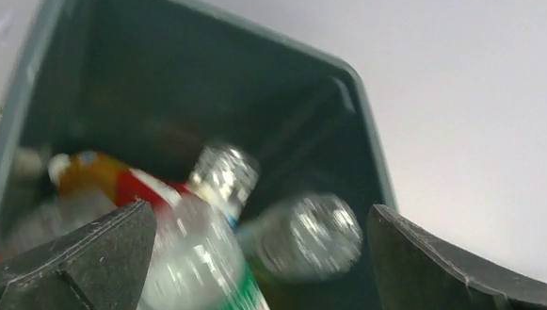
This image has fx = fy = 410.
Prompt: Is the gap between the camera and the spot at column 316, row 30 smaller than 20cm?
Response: No

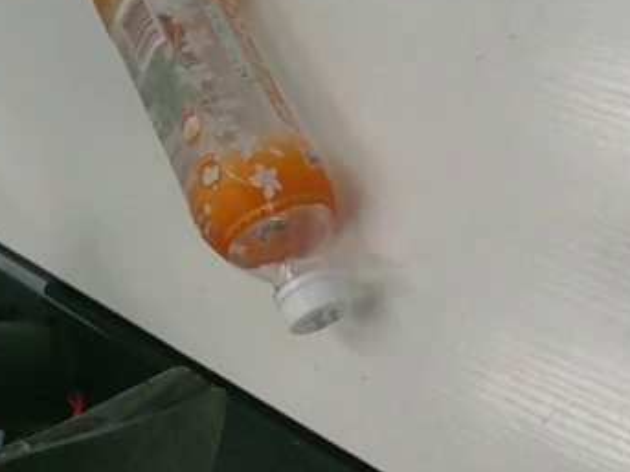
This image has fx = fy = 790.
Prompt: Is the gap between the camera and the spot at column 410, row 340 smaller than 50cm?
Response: Yes

